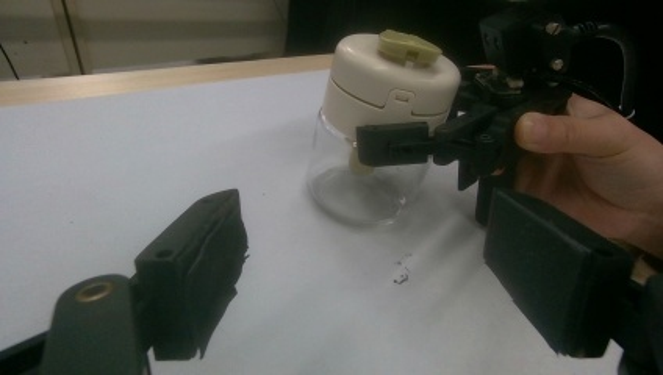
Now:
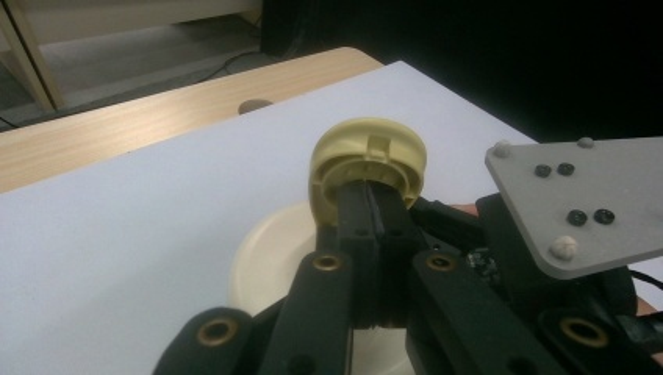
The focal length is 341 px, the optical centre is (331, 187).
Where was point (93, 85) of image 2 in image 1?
hidden
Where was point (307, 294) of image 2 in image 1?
on the gripper
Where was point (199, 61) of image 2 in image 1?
hidden
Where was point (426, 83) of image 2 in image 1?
hidden
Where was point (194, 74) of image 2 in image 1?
hidden
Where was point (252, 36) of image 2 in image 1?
hidden
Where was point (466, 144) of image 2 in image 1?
hidden
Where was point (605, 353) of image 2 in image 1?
on the gripper
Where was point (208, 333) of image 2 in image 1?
on the gripper
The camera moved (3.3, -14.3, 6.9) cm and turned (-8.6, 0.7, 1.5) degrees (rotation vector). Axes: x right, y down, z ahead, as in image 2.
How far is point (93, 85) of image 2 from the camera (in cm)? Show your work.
In image 1: hidden, so can't triangulate
Depth: about 138.9 cm
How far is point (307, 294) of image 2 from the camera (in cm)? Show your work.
In image 1: it moves with the camera, so can't triangulate
Depth: about 6.3 cm
